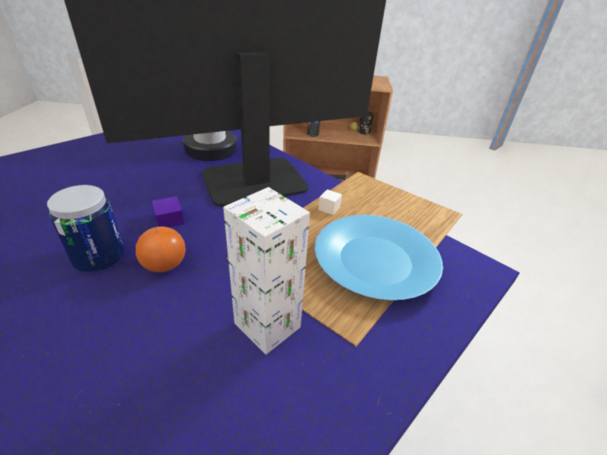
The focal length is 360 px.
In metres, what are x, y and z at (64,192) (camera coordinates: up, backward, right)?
(0.052, -0.541, -0.364)

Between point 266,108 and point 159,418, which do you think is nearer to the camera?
point 159,418

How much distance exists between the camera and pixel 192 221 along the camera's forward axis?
0.701 m

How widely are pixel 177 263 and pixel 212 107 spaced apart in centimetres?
31.7

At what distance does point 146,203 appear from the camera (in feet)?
2.432

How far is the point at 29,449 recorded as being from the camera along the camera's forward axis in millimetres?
374

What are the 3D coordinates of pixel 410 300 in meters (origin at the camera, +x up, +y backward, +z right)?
(-0.117, -0.570, 0.172)

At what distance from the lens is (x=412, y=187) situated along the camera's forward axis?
2706 mm

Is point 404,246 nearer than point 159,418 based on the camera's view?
No

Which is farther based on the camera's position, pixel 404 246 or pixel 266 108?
pixel 266 108

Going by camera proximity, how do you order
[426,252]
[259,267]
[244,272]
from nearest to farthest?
[259,267], [244,272], [426,252]

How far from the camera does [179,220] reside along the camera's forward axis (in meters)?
0.683

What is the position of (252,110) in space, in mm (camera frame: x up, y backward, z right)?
(231, -702, -101)

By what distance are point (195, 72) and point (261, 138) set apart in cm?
17.5

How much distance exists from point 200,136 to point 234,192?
223mm

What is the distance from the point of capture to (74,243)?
1.756 ft

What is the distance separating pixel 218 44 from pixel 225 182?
284 millimetres

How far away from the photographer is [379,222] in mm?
702

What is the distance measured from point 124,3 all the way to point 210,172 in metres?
0.366

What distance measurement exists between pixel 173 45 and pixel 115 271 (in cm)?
39.4

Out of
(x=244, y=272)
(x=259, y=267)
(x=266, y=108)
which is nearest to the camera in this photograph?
(x=259, y=267)

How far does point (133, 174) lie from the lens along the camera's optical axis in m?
0.830

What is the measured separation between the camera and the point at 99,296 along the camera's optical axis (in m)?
0.540
